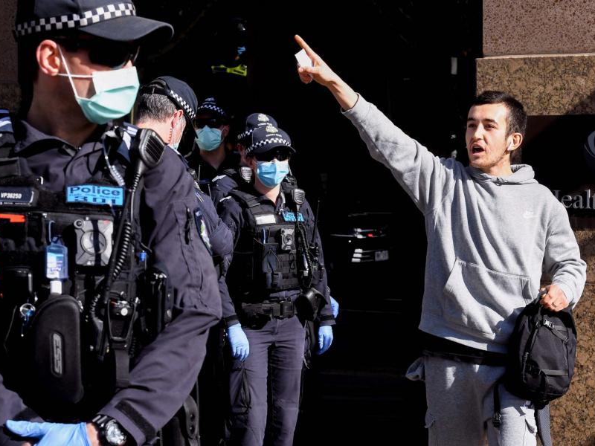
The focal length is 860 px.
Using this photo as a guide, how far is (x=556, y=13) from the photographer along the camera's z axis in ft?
17.0

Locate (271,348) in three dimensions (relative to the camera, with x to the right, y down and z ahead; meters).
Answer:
(-0.16, 0.78, 5.38)

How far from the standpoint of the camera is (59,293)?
2.17 m

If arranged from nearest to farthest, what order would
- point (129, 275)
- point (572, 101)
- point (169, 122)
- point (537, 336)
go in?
point (129, 275) < point (537, 336) < point (169, 122) < point (572, 101)

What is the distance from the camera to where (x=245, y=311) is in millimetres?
5291

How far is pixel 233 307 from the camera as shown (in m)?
5.23

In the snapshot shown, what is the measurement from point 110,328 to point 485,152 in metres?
2.17

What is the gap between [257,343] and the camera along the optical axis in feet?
17.3

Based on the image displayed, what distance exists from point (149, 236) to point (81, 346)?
334mm

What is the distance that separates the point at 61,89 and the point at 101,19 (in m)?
0.22

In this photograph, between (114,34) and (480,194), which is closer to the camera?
(114,34)

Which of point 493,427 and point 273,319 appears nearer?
point 493,427

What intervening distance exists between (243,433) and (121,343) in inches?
121

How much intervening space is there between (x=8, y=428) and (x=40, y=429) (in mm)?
73

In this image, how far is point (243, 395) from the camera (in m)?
5.13

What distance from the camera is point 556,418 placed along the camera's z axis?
5154 millimetres

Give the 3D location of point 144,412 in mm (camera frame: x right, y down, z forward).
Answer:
(-370, 458, 2098)

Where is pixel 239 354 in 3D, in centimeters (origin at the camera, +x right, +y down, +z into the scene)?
(-34, 77, 510)

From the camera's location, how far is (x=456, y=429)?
3.69 meters

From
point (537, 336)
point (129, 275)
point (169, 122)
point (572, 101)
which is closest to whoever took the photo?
point (129, 275)

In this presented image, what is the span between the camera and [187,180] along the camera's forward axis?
7.91 feet

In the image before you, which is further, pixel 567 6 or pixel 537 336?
pixel 567 6

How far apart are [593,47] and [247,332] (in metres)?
2.71
